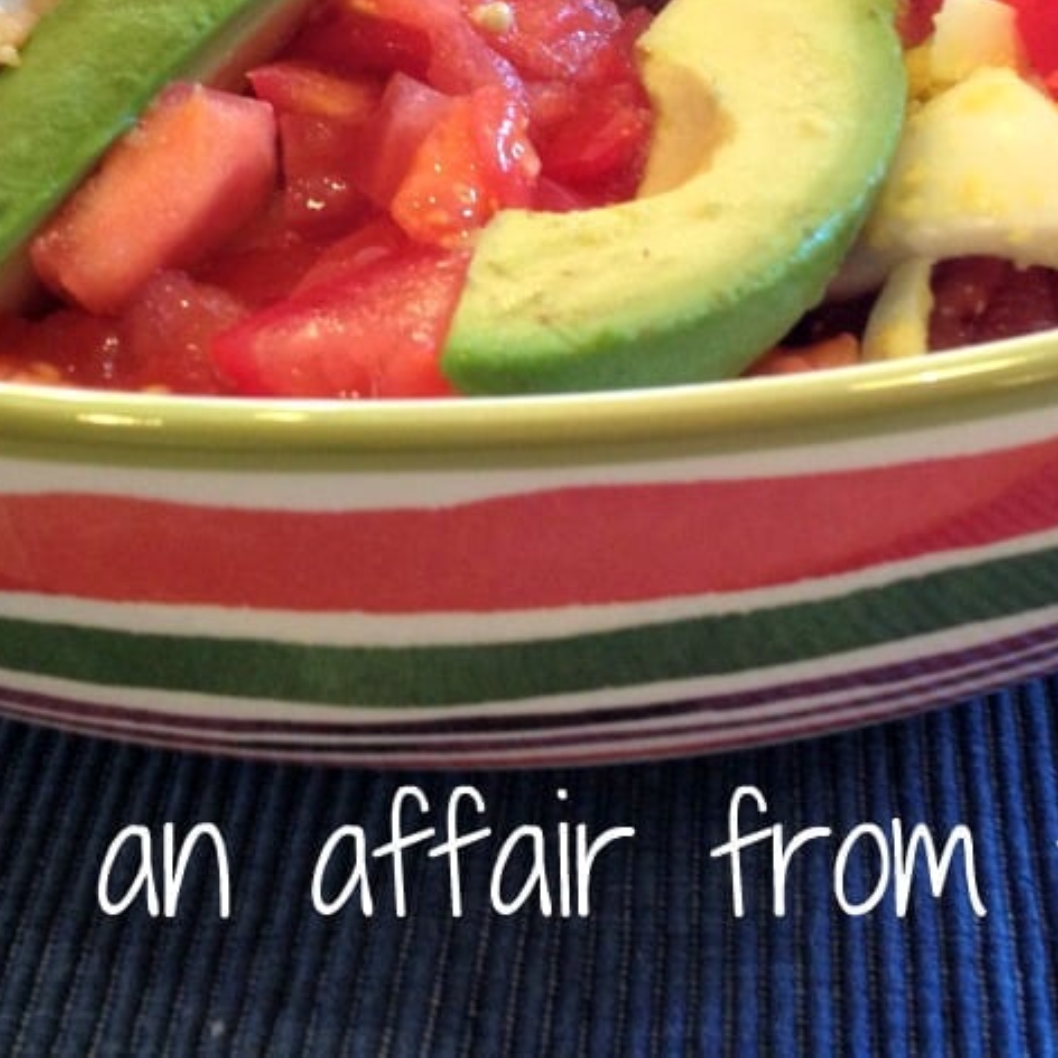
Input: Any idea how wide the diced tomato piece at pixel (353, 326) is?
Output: The true width of the diced tomato piece at pixel (353, 326) is 1.5 cm.
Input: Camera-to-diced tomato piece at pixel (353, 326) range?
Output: The diced tomato piece at pixel (353, 326) is at a depth of 32.0 cm.
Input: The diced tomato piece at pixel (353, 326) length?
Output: The estimated length of the diced tomato piece at pixel (353, 326) is 2.7 cm.
